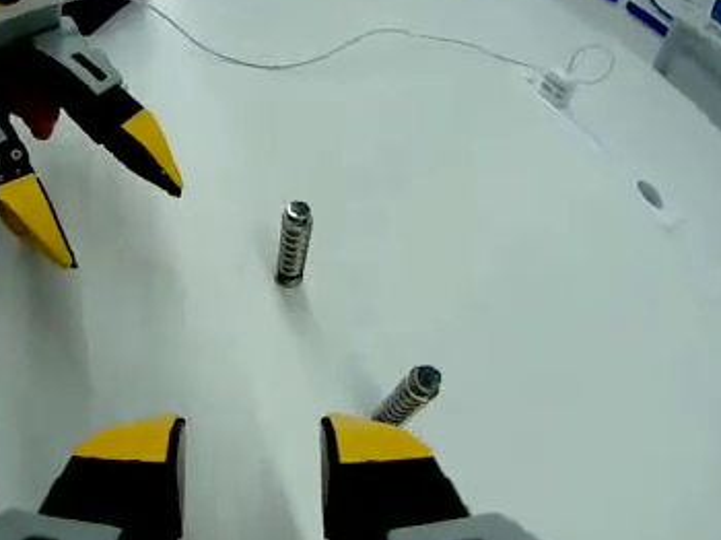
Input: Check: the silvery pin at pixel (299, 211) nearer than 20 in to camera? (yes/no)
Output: yes
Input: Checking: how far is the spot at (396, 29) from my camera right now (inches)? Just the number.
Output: 20.2
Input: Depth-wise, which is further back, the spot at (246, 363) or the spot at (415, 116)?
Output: spot at (415, 116)
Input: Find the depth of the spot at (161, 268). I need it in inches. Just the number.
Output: 9.3
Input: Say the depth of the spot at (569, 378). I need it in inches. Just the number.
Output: 9.9
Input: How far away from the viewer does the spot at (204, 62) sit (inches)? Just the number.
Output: 15.1
